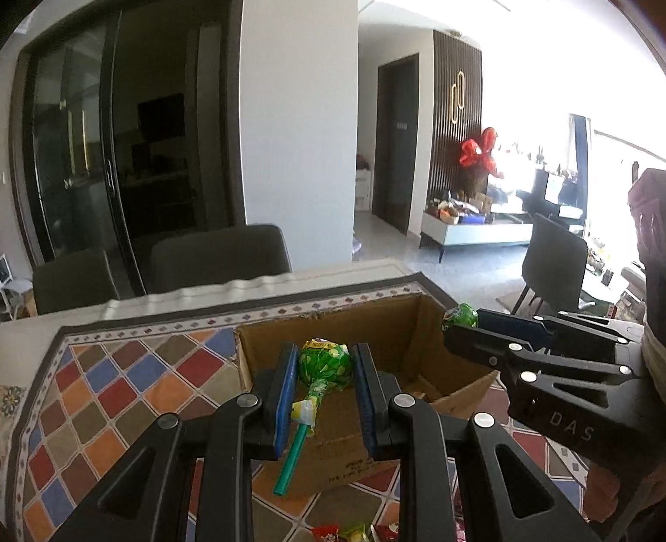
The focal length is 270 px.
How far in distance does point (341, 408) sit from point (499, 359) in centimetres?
27.3

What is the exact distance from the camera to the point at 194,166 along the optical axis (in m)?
1.302

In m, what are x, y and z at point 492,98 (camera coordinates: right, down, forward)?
(1.766, -1.915, 2.088)

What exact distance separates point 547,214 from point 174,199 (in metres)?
4.707

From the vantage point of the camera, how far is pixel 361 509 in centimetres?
20.5

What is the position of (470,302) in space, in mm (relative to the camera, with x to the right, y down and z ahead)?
(1053, 228, 1839)

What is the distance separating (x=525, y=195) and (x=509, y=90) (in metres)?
1.403

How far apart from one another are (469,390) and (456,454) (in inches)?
6.36

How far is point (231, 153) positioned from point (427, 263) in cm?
189.8

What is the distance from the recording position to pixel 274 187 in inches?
50.24

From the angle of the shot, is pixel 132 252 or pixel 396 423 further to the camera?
pixel 132 252

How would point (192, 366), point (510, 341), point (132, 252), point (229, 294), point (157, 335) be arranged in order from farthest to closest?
1. point (132, 252)
2. point (229, 294)
3. point (157, 335)
4. point (192, 366)
5. point (510, 341)

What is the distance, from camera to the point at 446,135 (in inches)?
85.93

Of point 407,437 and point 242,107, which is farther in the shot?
point 242,107

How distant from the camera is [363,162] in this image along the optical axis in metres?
3.533

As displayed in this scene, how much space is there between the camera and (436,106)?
6.635 feet

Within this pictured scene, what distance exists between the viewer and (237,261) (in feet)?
2.118

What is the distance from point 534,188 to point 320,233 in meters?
3.183

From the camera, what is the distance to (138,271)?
1.288 meters

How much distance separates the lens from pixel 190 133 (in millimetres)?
1201

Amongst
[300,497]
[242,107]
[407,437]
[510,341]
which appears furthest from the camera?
[242,107]

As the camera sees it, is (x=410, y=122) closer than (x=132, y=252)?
No

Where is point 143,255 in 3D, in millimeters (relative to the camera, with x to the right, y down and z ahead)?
(-2052, -194, 2365)
